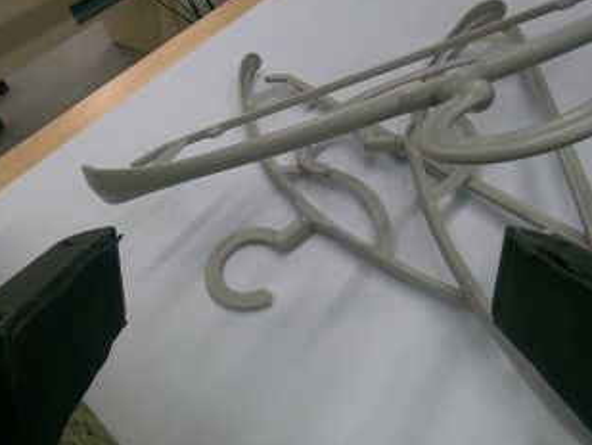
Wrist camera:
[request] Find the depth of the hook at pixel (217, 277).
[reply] approx. 283 mm
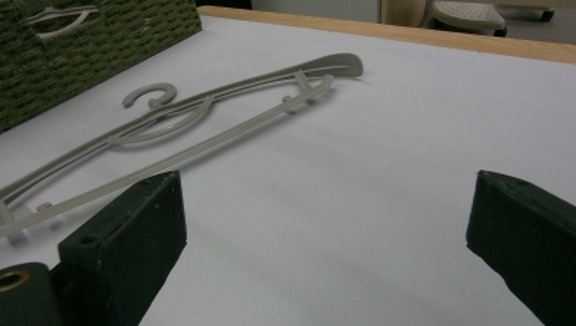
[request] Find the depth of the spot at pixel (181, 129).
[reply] approx. 334 mm
